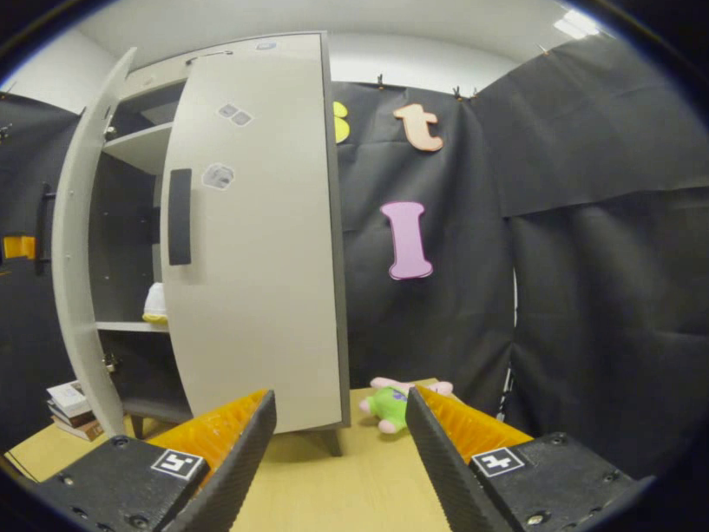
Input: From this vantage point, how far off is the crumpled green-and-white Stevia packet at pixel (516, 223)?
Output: I can't tell, because I don't see any crumpled green-and-white Stevia packet.
Input: Locate the pale grey shoe cabinet and estimate the distance from the camera (cm).
Output: (253, 227), 37.6cm
Input: I'd like the distance from the camera to the point at (545, 229).
Output: 81.1cm
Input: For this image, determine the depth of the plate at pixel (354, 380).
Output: I can't tell, because I don't see any plate.
